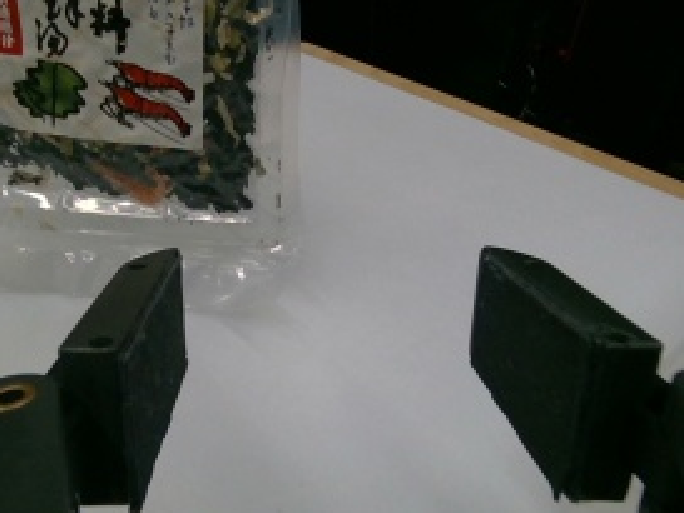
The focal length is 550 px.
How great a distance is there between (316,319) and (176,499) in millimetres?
112

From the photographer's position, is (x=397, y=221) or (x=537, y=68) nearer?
(x=397, y=221)

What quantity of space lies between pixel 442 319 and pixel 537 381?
0.206 meters

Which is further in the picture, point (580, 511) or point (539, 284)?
point (580, 511)

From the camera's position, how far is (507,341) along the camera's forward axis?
0.093m

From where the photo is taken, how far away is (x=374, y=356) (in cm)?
26.2

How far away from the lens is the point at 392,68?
5.661ft

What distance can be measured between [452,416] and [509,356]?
158 millimetres

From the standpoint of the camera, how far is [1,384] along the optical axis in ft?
0.209

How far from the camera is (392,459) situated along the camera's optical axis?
22.0 centimetres

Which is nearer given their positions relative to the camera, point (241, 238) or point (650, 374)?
point (650, 374)

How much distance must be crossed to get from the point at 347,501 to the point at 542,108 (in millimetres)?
2072

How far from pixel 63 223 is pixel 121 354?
25.3 centimetres

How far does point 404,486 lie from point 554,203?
253 millimetres

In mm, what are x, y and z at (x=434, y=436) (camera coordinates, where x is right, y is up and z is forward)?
(38, -74, 231)

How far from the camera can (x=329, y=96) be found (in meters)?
0.524

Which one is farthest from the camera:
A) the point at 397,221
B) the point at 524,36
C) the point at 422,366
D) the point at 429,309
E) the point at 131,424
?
the point at 524,36

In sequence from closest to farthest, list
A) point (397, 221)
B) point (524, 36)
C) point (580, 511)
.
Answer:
1. point (580, 511)
2. point (397, 221)
3. point (524, 36)

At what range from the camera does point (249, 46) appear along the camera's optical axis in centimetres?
23.9

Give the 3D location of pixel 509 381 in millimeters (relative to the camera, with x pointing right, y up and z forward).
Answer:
(27, -20, 92)

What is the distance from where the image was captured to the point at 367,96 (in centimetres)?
53.2

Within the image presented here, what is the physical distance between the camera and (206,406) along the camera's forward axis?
22.9 cm

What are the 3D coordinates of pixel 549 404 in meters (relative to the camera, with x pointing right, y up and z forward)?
(0.029, -0.021, 0.081)
